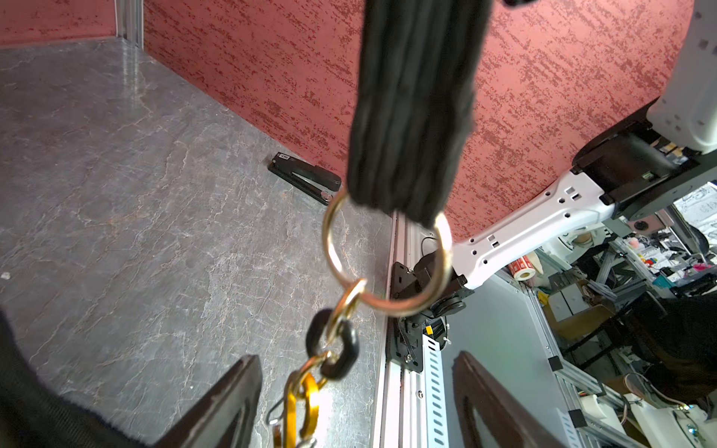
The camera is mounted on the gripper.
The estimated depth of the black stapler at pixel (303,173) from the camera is 52.6 centimetres.
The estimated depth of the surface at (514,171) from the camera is 61.3 centimetres.
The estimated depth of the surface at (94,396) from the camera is 22.6 centimetres.
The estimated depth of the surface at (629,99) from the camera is 49.5 centimetres.
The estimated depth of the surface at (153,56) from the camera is 60.1 centimetres.
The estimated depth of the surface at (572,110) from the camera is 52.1 centimetres.
